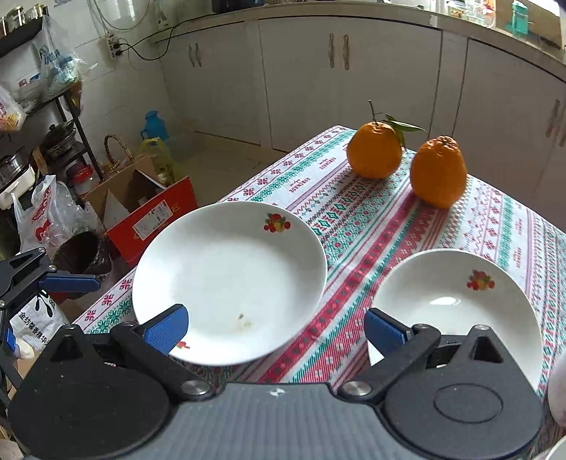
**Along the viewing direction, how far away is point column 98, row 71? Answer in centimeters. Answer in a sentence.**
The camera sees point column 98, row 71 at a depth of 112.6 cm.

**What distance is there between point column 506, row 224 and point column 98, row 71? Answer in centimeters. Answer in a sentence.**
The straight-line distance between point column 506, row 224 and point column 98, row 71 is 186.8 cm.

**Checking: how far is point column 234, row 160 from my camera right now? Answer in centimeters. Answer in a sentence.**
The range from the camera to point column 234, row 160 is 154.0 cm.

